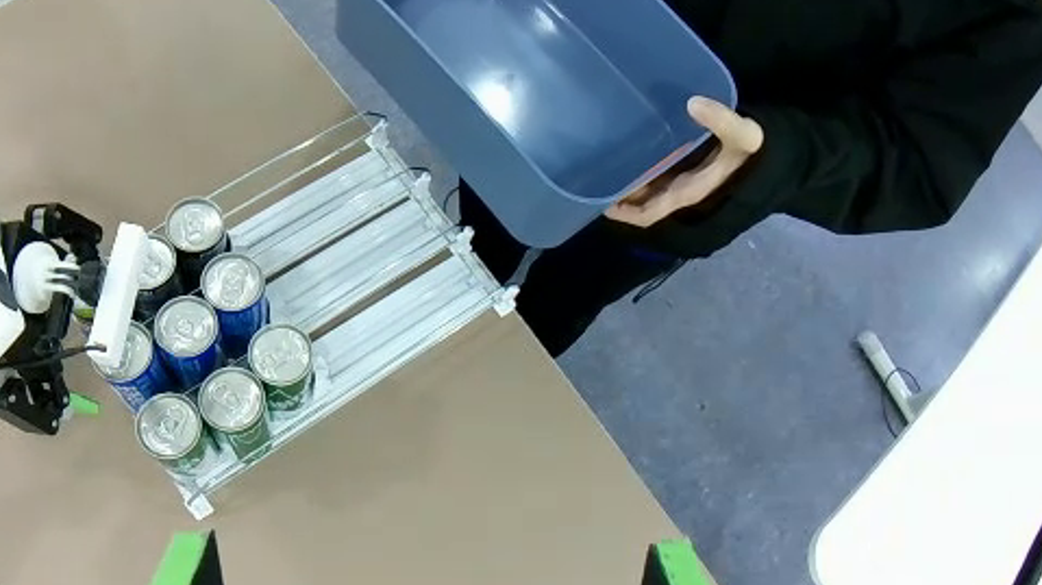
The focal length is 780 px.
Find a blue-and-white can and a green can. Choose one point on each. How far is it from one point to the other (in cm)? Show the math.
Blue-and-white can: pixel (140, 377), depth ≈ 59.7 cm
Green can: pixel (231, 394), depth ≈ 59.4 cm
Offset across the image ≈ 7.8 cm
Depth offset = 59.7 - 59.4 = 0.3 cm
Distance = √(offset across the image² + depth offset²) = √(7.8² + 0.3²) = 7.8 cm
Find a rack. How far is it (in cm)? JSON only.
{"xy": [370, 272], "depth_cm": 78.9}
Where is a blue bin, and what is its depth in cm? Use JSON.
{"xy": [516, 40], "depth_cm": 62.2}
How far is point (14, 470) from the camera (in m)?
0.681
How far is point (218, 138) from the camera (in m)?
0.819
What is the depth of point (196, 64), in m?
0.847
